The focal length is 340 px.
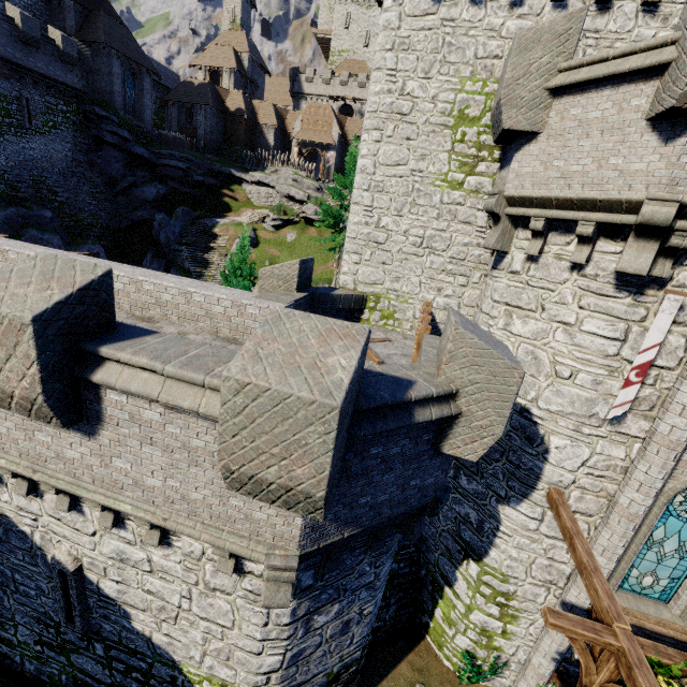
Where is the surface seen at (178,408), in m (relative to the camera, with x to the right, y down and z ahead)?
(-2.22, 0.88, 4.63)

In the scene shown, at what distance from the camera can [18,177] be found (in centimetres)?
2772

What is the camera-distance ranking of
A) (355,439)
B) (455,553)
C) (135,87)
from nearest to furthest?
(355,439) → (455,553) → (135,87)

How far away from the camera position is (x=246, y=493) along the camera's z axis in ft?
14.3

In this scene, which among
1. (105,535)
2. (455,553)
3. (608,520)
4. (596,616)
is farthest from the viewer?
(455,553)

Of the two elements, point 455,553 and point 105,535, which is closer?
point 105,535

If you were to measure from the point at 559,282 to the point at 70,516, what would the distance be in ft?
38.2

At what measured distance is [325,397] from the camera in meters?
3.49

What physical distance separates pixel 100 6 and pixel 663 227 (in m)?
51.1

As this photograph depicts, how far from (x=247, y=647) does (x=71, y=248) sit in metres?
35.0

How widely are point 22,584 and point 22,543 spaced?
1.47 m

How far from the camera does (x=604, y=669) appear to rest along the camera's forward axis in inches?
218

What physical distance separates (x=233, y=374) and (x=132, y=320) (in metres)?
6.72

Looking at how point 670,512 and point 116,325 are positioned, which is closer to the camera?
point 116,325

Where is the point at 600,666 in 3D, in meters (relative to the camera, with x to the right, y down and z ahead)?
(4.22, 5.30, 5.64)

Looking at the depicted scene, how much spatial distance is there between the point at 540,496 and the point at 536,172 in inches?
309

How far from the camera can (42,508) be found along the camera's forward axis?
7094mm

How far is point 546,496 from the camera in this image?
862 centimetres

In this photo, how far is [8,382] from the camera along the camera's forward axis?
4.66m

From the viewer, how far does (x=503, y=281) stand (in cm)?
909

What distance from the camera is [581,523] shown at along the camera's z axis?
28.5 feet

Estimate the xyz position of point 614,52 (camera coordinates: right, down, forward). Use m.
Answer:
(5.05, -5.43, 6.40)

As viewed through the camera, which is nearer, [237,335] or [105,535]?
[105,535]
